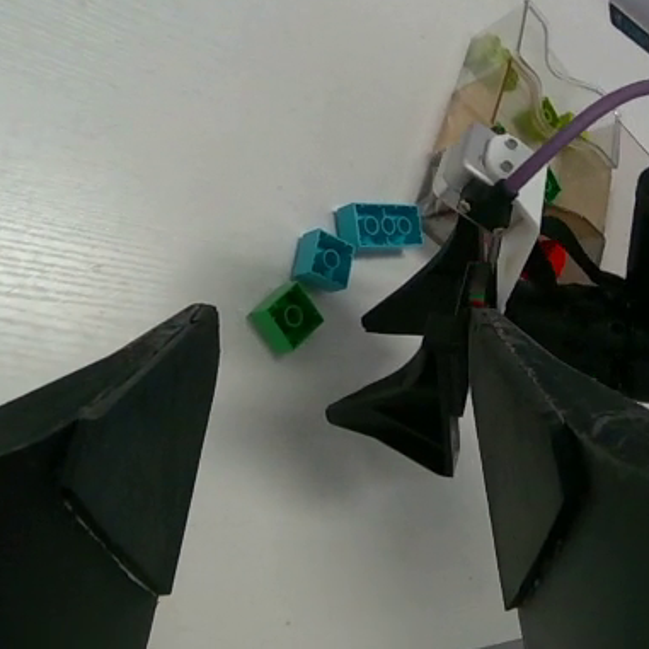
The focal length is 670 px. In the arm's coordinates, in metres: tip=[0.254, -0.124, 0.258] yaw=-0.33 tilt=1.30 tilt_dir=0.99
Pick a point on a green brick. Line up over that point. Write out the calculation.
Green brick: at (285, 317)
Going straight down, the gripper lands at: (17, 397)
Offset right in the picture ~ 0.138 m
Offset up in the picture ~ 0.057 m
Picture right, in the arm's axes = (cos(yaw), sin(yaw)) = (cos(-0.33), sin(-0.33)) = (0.946, -0.324)
Picture up, in the arm's axes = (-sin(yaw), cos(yaw)) = (0.324, 0.946)
Move = offset right * picture right + offset up * picture up = 0.138 * (0.946, -0.324) + 0.057 * (0.324, 0.946) = (0.149, 0.009) m
Target = tip + move = (0.254, -0.124) + (0.149, 0.009) = (0.403, -0.115) m
Length of the move = sqrt(0.149**2 + 0.009**2) = 0.149 m
Lined up to begin with (within 0.02 m)? 0.149 >= 0.02, so no
